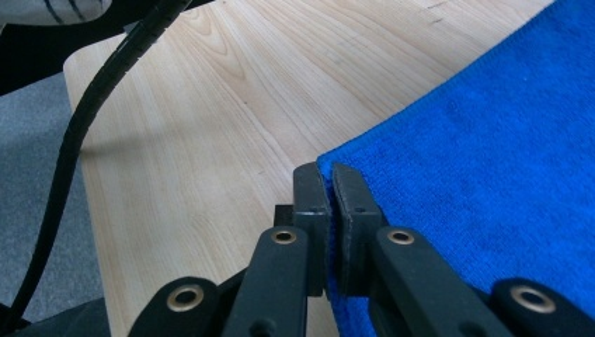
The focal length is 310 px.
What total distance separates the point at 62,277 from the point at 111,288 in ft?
2.81

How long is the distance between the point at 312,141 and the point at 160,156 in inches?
3.93

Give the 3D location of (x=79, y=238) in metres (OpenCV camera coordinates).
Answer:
(-0.613, 0.197, 0.853)

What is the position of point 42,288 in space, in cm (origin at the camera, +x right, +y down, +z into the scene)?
(-65.6, 31.1, 78.1)

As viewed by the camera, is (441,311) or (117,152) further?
(117,152)

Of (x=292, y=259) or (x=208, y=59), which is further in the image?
(x=208, y=59)

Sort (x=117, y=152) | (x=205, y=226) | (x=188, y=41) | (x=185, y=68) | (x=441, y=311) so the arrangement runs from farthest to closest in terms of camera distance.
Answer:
(x=188, y=41)
(x=185, y=68)
(x=117, y=152)
(x=205, y=226)
(x=441, y=311)

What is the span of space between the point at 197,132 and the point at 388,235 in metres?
0.17

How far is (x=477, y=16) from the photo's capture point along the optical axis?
26.2 centimetres

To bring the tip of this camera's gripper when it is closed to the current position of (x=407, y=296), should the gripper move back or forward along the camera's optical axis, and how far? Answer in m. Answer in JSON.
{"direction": "back", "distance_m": 0.060}

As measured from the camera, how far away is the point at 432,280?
5.4 centimetres

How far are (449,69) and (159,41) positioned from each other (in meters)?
0.25

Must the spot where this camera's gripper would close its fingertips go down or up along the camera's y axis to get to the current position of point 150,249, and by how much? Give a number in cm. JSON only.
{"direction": "down", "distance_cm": 3.7}

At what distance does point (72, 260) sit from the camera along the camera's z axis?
0.82 meters

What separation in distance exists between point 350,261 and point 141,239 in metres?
0.14

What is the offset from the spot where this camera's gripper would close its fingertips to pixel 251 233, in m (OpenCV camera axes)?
(-0.033, 0.028, 0.050)

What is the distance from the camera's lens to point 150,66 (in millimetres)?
261

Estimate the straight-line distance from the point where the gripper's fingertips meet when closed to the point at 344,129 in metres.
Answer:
0.10

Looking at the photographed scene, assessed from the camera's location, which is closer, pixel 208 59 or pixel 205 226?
pixel 205 226

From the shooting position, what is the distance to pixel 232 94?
230 mm

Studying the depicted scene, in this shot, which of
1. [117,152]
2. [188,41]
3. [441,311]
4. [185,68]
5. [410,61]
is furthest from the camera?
[188,41]

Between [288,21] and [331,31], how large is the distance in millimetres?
45

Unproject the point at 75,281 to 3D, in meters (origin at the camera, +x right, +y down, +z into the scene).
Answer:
(-0.574, 0.293, 0.782)

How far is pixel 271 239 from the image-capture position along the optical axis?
69 mm

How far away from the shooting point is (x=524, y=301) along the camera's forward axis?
5.1 centimetres

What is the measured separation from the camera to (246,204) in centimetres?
17.4

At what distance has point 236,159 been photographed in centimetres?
19.3
